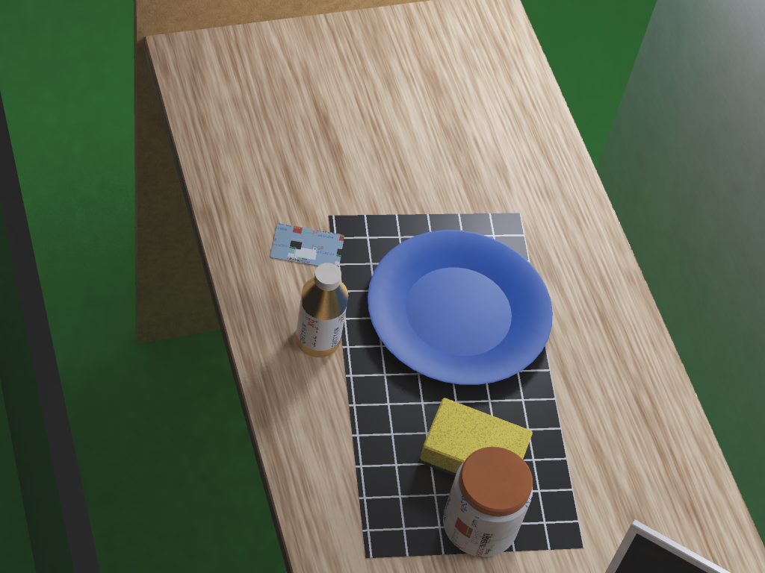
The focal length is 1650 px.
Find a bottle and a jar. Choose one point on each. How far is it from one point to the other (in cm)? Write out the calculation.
Bottle: pixel (322, 312), depth ≈ 189.3 cm
Jar: pixel (488, 501), depth ≈ 176.0 cm
Offset in the image plane ≈ 27.0 cm
Depth offset = 189.3 − 176.0 = 13.3 cm
Straight-line distance = √(offset in the image plane² + depth offset²) = √(27.0² + 13.3²) = 30.1 cm
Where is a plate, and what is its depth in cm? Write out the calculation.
Position in the image: (460, 307)
Edges: (371, 277), (548, 336)
Span in pixels = √((548 − 371)² + (336 − 277)²) = 187 px
True span ≈ 22.8 cm
Distance = focal length × true span / span in pixels = 1650 × 22.8 / 187 = 201.2 cm
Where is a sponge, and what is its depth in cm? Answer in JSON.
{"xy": [468, 436], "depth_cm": 188.7}
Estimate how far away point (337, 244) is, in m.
2.068
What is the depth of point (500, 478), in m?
1.778
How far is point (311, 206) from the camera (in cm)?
210.0
